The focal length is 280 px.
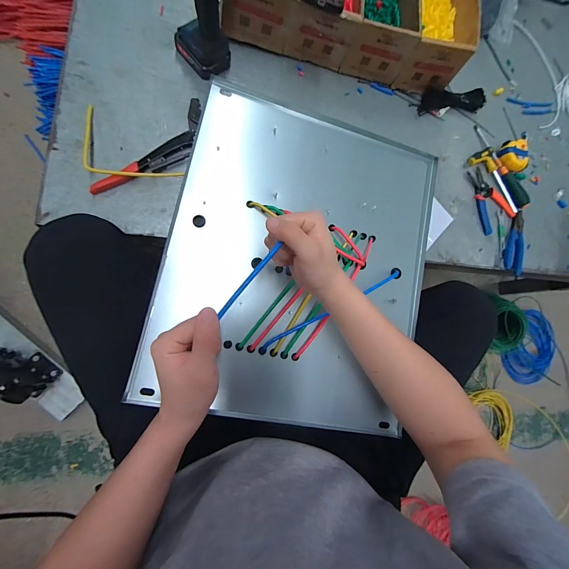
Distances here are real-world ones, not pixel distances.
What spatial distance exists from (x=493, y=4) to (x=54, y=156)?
3.558 ft

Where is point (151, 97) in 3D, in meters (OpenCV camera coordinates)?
(-0.248, -0.348, 0.526)

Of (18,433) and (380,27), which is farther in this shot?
(18,433)

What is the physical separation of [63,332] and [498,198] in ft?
3.00

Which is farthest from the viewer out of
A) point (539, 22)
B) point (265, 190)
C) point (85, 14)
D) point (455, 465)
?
point (539, 22)

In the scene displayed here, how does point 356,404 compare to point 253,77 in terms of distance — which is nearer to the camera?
point 356,404

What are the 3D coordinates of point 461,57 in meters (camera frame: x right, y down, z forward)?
(0.370, -0.475, 0.591)

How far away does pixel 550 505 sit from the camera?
45.89 inches

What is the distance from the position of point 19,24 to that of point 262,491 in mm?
1401

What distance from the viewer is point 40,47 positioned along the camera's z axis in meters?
0.86

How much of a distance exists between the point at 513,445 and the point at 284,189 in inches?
56.88

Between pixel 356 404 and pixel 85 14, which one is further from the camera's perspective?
pixel 85 14

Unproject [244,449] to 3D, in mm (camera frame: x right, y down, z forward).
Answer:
(-57, 237, 405)

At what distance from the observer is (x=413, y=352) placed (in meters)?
0.37

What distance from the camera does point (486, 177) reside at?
2.253 feet

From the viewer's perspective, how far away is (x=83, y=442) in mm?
767

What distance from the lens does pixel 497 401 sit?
3.654 feet

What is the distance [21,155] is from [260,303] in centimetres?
94.9

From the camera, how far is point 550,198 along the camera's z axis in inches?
28.99

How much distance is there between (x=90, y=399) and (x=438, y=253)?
27.51 inches

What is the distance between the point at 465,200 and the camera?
25.93 inches

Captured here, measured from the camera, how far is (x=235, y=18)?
0.54m

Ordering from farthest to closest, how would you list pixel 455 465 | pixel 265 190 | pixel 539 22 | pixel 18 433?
1. pixel 539 22
2. pixel 18 433
3. pixel 265 190
4. pixel 455 465
